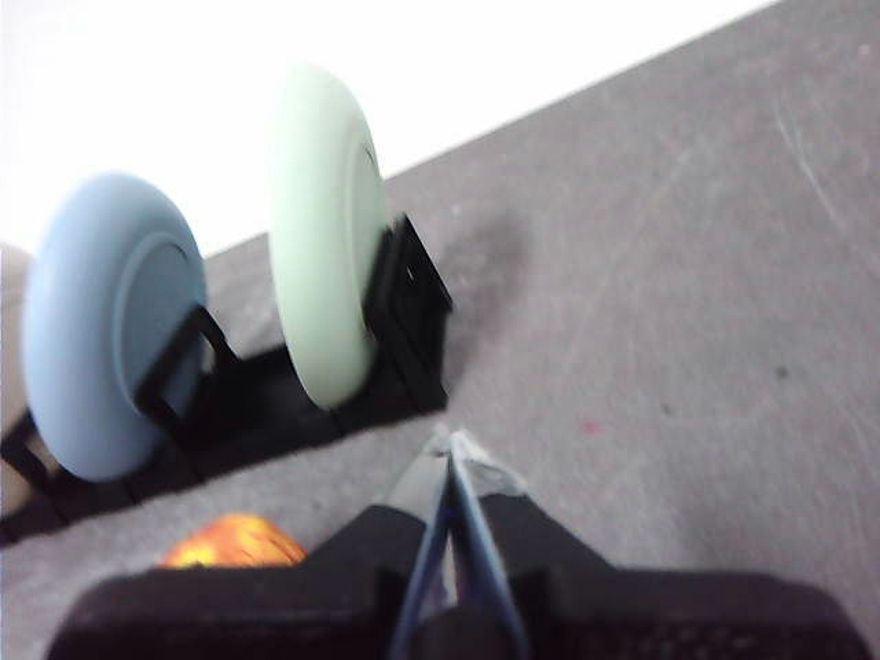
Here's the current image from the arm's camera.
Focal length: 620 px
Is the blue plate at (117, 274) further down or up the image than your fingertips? up
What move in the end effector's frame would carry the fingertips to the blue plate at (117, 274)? left 190 mm, down 28 mm and forward 228 mm
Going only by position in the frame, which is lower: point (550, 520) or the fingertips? point (550, 520)
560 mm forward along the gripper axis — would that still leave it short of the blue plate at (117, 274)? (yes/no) no
